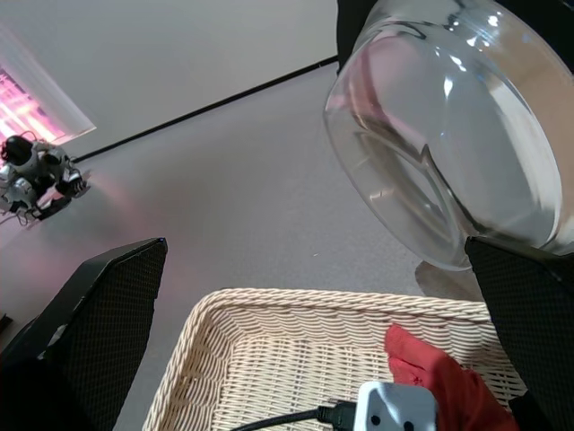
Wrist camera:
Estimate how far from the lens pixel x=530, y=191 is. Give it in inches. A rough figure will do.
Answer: About 10 inches.
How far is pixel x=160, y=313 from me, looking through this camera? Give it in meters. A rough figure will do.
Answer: 0.98 meters.
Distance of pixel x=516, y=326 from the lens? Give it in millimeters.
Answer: Pixel x=516, y=326 sits about 78 millimeters away.
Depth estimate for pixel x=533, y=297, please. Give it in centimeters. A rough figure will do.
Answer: 7 centimeters or so.
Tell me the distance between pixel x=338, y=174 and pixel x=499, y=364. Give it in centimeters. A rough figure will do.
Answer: Roughly 86 centimeters.
